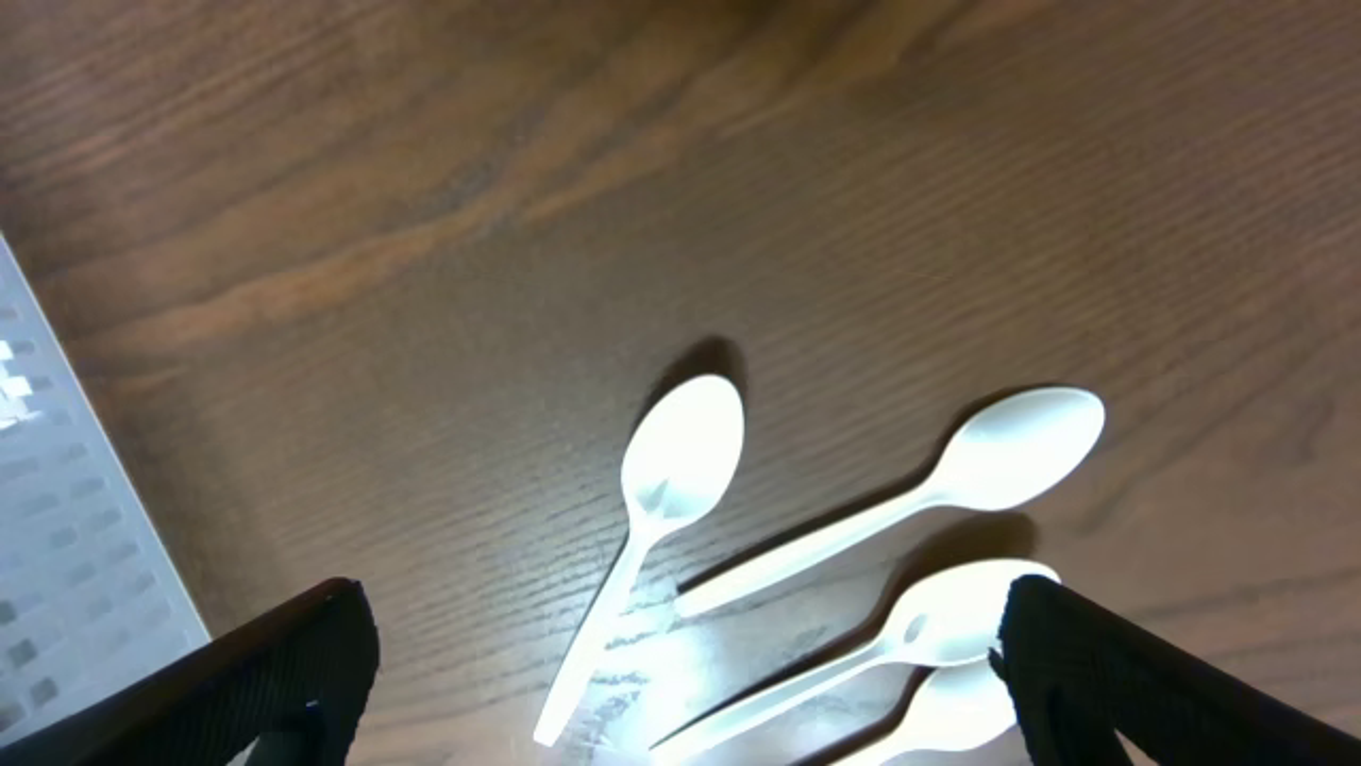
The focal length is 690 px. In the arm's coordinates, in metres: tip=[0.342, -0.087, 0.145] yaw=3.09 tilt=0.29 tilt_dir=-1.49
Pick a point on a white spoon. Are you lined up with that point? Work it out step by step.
White spoon: at (1023, 443)
Going straight down, the gripper lands at: (694, 423)
Offset right in the image ≈ 0.117 m
Offset up in the image ≈ -0.008 m
Image right, in the arm's axes = (cos(yaw), sin(yaw)) = (cos(3.09), sin(3.09)) = (-0.999, 0.052)
Image up, in the arm's axes = (-sin(yaw), cos(yaw)) = (-0.052, -0.999)
Move = offset right × image right + offset up × image up = 0.117 × (-0.999, 0.052) + (-0.008) × (-0.052, -0.999) = (-0.116, 0.014) m
Goal = tip + move = (0.342, -0.087) + (-0.116, 0.014) = (0.226, -0.073) m
Length of the move = √((-0.116)² + 0.014²) = 0.117 m
Lined up (within 0.02 m)? 0.117 ≥ 0.02, so no
